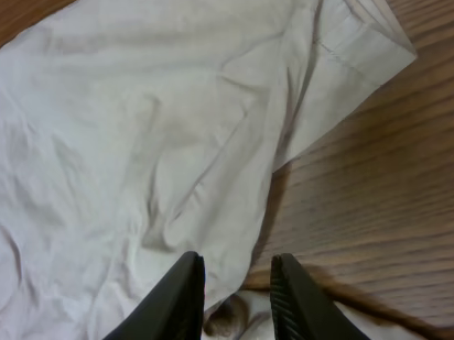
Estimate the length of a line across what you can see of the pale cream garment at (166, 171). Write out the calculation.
True size ≈ 26.1 cm
Edges: (57, 12), (242, 282)
Size in the image = √((242 - 57)² + (282 - 12)²) = 327 px
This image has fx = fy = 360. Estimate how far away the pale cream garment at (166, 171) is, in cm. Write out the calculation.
Depth = focal length × true size / size in the image = 360 × 26.1 / 327 = 28.7 cm
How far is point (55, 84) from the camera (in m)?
0.295
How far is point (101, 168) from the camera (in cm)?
29.9
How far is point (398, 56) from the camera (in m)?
0.223
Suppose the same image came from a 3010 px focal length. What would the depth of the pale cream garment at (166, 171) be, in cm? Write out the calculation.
Depth = focal length × true size / size in the image = 3010 × 26.1 / 327 = 240.2 cm
